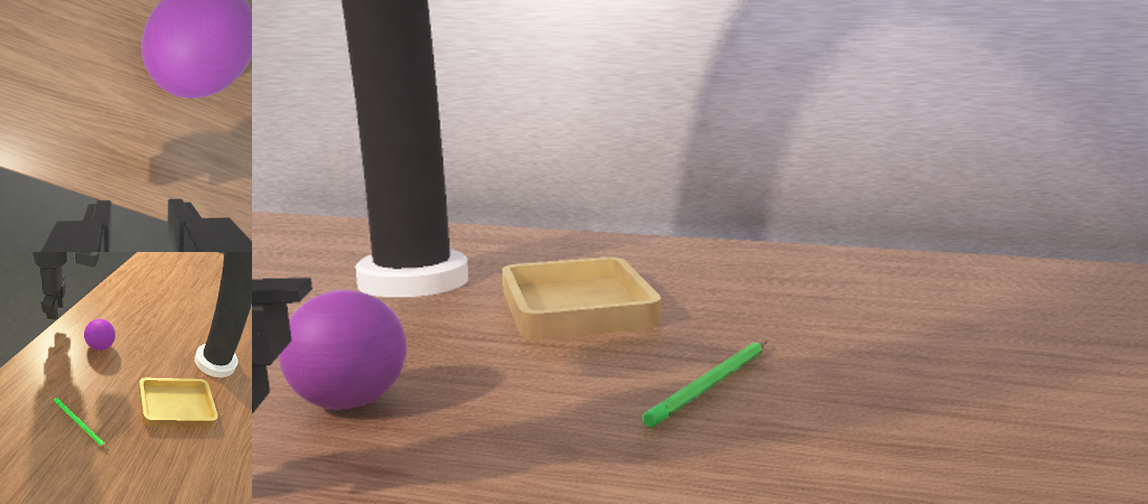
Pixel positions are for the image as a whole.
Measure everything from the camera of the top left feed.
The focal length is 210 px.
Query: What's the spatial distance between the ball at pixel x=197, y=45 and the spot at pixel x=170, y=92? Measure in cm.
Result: They're about 3.7 cm apart.
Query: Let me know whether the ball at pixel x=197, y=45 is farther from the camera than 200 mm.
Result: nope
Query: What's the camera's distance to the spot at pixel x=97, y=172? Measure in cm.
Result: Close to 17.0 cm.
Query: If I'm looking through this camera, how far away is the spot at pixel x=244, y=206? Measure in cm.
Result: Somewhere near 17.5 cm.
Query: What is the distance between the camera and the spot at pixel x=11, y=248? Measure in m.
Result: 0.903 m.
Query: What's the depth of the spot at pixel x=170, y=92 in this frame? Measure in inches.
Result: That's 5.3 in.
